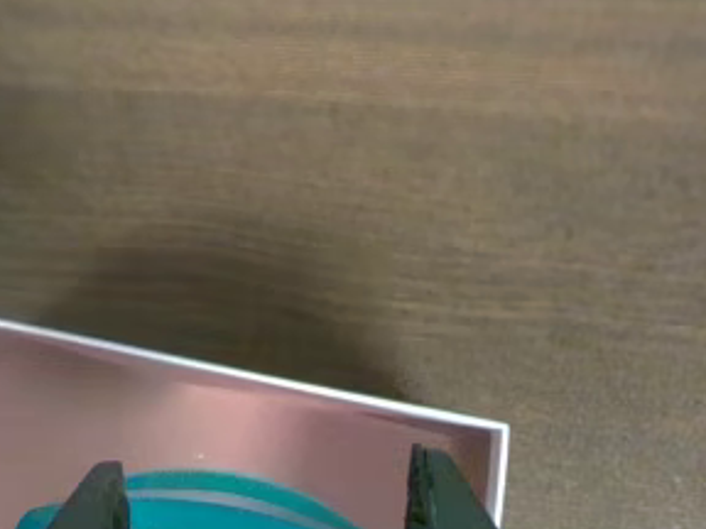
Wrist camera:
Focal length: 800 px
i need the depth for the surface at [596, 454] 34.2 centimeters
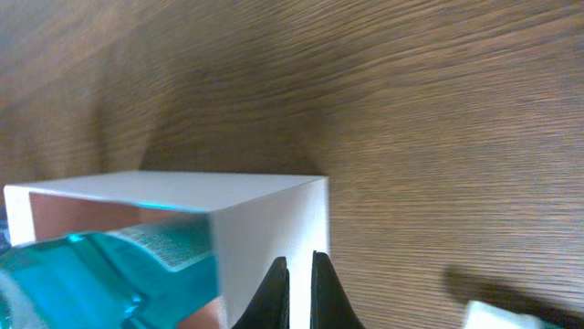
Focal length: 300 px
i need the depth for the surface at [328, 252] 18.3 centimeters
